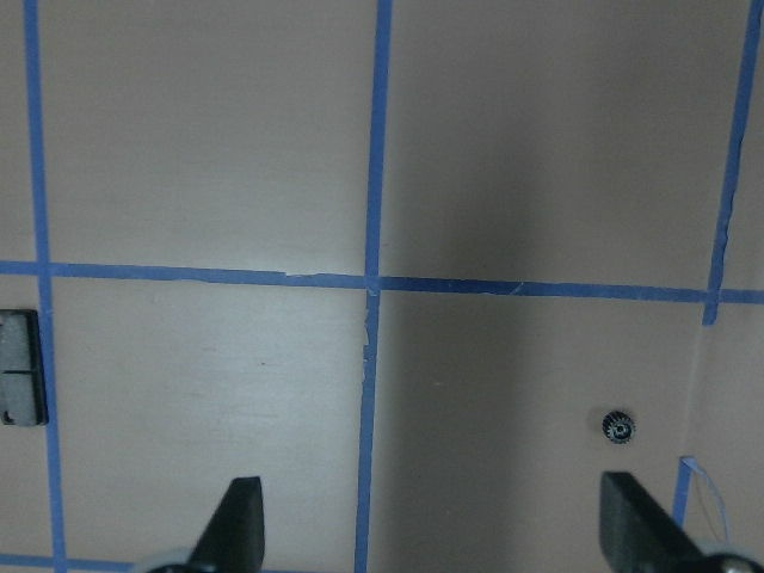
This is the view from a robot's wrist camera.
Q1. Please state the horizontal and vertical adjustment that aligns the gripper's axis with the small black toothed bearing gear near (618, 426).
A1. right by 15.3 centimeters; down by 6.4 centimeters

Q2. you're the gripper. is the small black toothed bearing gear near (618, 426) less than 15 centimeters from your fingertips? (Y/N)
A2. N

